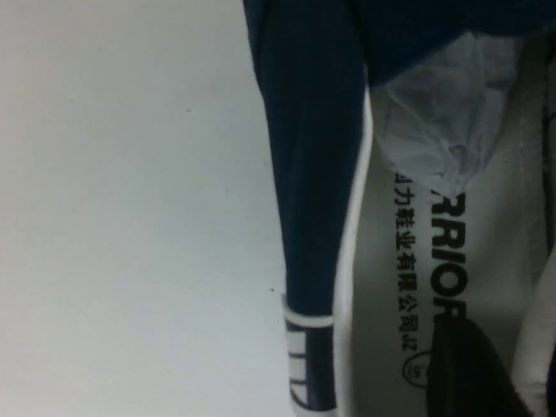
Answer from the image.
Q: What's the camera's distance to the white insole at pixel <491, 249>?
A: 5.8 inches.
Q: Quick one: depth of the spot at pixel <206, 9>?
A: 5.9 inches.
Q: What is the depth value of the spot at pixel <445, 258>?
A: 5.9 inches.
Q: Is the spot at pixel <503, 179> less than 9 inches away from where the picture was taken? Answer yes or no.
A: Yes.
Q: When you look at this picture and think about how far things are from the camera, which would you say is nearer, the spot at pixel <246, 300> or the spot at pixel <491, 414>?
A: The spot at pixel <491, 414>.
